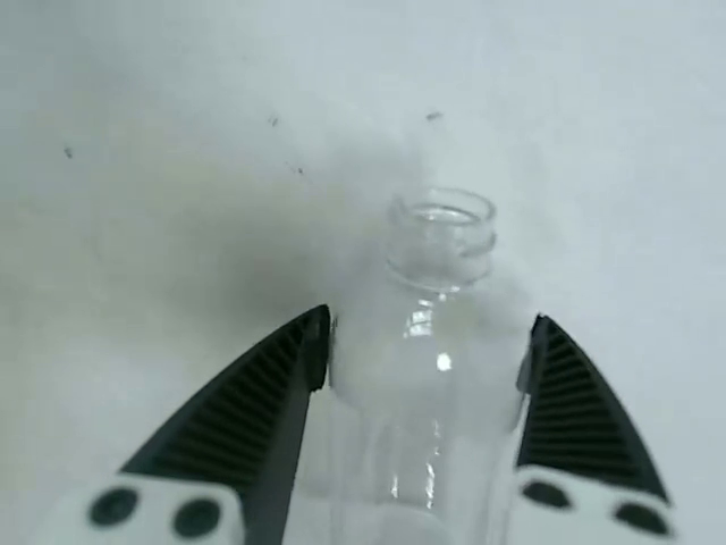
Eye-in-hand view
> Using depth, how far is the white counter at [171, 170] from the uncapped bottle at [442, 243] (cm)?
6.7
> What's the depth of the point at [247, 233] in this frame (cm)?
12.7
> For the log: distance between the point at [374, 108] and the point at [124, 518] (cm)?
8.9
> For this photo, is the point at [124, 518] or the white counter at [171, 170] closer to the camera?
point at [124, 518]
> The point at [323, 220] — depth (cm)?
12.5
